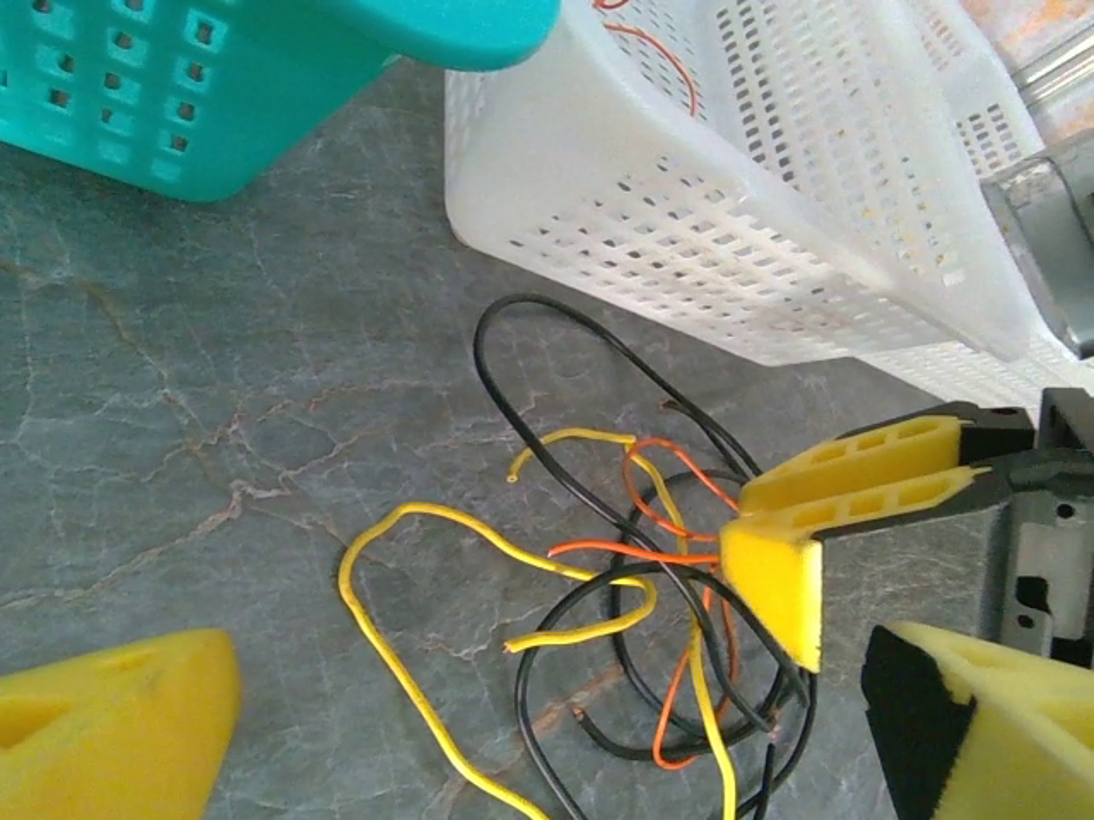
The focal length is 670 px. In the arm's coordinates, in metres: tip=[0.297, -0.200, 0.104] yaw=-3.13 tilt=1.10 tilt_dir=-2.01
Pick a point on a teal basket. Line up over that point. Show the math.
Teal basket: at (173, 98)
Going straight down, the gripper lands at: (297, 702)
Offset right in the image ≈ -0.064 m
Offset up in the image ≈ 0.102 m
Image right, in the arm's axes = (cos(yaw), sin(yaw)) = (cos(-3.13), sin(-3.13)) = (-1.000, -0.012)
Image up, in the arm's axes = (-sin(yaw), cos(yaw)) = (0.012, -1.000)
Move = offset right × image right + offset up × image up = -0.064 × (-1.000, -0.012) + 0.102 × (0.012, -1.000) = (0.065, -0.101) m
Goal = tip + move = (0.297, -0.200) + (0.065, -0.101) = (0.362, -0.301) m
Distance to move = √(0.065² + (-0.101)²) = 0.120 m
Lined up before the move (within 0.02 m)? 0.120 ≥ 0.02, so no
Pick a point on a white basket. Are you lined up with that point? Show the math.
White basket: at (792, 222)
Going straight down, the gripper lands at: (297, 702)
Offset right in the image ≈ 0.068 m
Offset up in the image ≈ 0.108 m
Image right, in the arm's axes = (cos(yaw), sin(yaw)) = (cos(-3.13), sin(-3.13)) = (-1.000, -0.012)
Image up, in the arm's axes = (-sin(yaw), cos(yaw)) = (0.012, -1.000)
Move = offset right × image right + offset up × image up = 0.068 × (-1.000, -0.012) + 0.108 × (0.012, -1.000) = (-0.067, -0.109) m
Goal = tip + move = (0.297, -0.200) + (-0.067, -0.109) = (0.230, -0.309) m
Distance to move = √((-0.067)² + (-0.109)²) = 0.128 m
Lined up (within 0.02 m)? 0.128 ≥ 0.02, so no
